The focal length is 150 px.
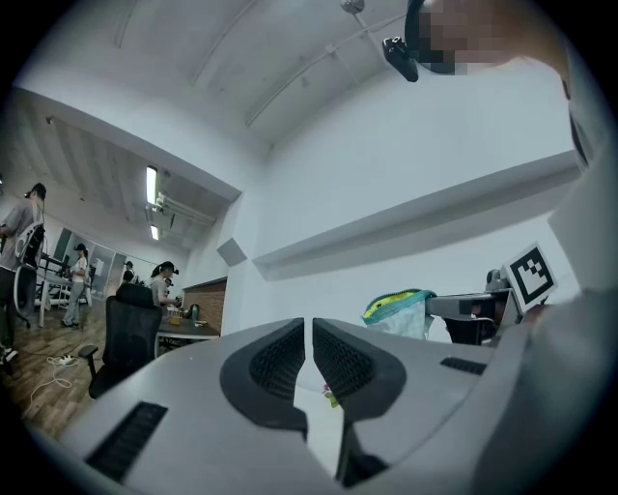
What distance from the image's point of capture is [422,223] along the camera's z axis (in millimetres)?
542

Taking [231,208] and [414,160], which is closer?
[414,160]

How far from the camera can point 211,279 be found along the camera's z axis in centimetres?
187.1

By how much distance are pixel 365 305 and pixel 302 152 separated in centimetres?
124.9

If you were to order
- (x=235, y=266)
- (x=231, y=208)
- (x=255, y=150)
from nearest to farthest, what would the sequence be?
1. (x=235, y=266)
2. (x=231, y=208)
3. (x=255, y=150)

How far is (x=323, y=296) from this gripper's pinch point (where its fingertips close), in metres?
0.697

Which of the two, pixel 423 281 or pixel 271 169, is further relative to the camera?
pixel 271 169

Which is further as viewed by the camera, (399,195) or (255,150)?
(255,150)

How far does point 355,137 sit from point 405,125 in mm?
304

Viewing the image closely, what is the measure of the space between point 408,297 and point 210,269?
2623mm

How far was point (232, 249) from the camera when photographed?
111.5 centimetres

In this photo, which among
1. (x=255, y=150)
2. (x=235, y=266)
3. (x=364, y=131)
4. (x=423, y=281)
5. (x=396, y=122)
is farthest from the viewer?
(x=255, y=150)

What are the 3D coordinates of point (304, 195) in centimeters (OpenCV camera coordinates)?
(-2.3, -32.7, 89.7)

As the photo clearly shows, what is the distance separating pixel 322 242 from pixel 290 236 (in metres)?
0.195

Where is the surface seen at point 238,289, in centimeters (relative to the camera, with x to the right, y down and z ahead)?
(-53.1, 32.5, 103.7)

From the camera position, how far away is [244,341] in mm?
70

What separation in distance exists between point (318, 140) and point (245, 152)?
0.896 metres

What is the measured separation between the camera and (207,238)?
10.201 feet

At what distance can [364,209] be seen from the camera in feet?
1.905

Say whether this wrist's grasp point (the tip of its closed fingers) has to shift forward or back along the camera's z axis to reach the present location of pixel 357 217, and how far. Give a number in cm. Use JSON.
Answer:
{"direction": "forward", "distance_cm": 48.2}

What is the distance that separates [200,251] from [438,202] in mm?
4352

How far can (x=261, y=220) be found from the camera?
119.2cm

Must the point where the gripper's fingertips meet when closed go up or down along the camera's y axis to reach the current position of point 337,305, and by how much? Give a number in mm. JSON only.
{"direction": "down", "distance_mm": 237}

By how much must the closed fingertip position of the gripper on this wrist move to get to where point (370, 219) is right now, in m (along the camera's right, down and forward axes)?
(0.255, -0.170, 0.476)

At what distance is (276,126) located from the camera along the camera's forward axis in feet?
4.983

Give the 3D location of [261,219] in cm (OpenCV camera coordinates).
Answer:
(-39.9, -23.2, 119.6)

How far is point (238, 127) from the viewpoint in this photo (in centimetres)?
139.1
